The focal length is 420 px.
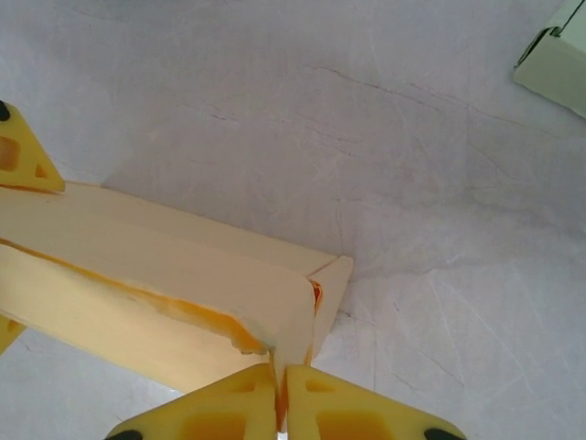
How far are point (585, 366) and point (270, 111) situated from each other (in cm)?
19.2

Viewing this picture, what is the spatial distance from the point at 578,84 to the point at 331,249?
0.126 m

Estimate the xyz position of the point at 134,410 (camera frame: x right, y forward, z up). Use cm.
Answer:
(-9.0, 22.7, -10.8)

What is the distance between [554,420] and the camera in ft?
0.621

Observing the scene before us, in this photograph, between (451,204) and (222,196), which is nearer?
(451,204)

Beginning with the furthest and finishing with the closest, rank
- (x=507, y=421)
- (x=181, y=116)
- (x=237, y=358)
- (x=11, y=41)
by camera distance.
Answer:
1. (x=11, y=41)
2. (x=181, y=116)
3. (x=507, y=421)
4. (x=237, y=358)

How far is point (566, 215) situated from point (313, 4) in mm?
163

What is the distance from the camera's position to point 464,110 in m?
0.205

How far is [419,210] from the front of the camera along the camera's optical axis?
20.6 centimetres

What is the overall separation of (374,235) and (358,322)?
44mm

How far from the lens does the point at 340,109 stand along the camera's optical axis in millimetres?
217

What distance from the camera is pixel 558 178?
196 millimetres

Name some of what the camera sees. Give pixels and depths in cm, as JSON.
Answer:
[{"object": "box", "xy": [153, 281], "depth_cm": 10.5}]

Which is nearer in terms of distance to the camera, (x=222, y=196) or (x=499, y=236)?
(x=499, y=236)

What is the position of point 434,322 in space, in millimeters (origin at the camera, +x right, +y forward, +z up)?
(68, 202, -50)

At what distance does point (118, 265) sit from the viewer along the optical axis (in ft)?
0.367

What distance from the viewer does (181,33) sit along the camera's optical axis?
23.7 cm

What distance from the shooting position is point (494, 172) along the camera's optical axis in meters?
0.201
